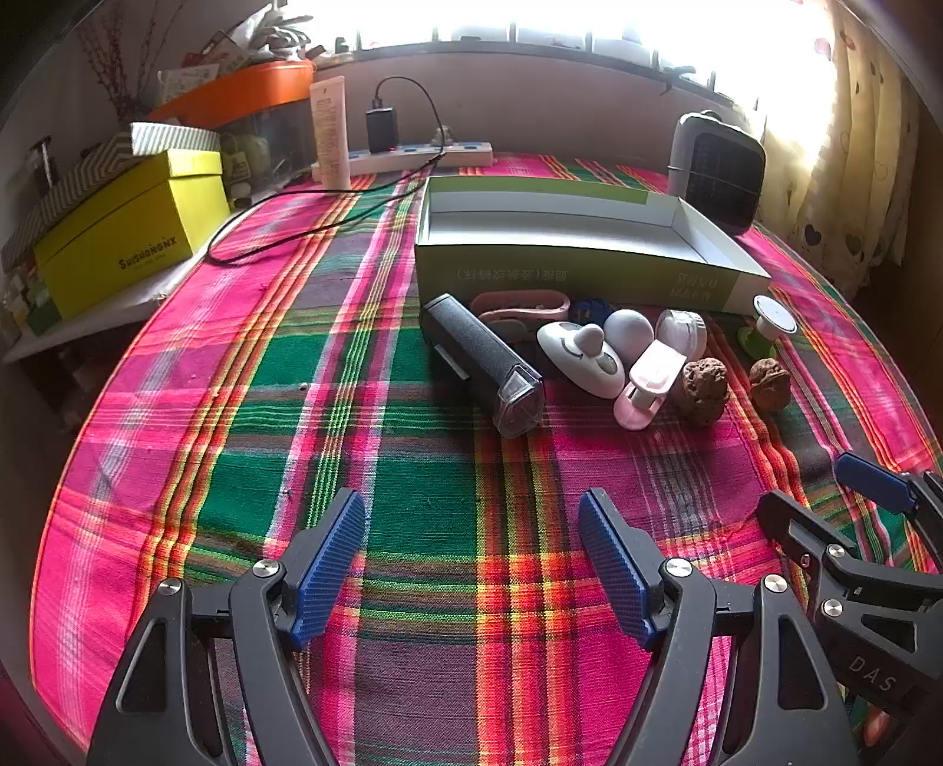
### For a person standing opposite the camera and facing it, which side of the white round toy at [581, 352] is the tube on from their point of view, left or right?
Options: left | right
right

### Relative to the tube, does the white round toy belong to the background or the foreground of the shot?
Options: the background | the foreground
the foreground

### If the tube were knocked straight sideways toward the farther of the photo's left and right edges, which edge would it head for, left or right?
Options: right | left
right

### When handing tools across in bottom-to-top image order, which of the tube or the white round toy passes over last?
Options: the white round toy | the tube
the tube

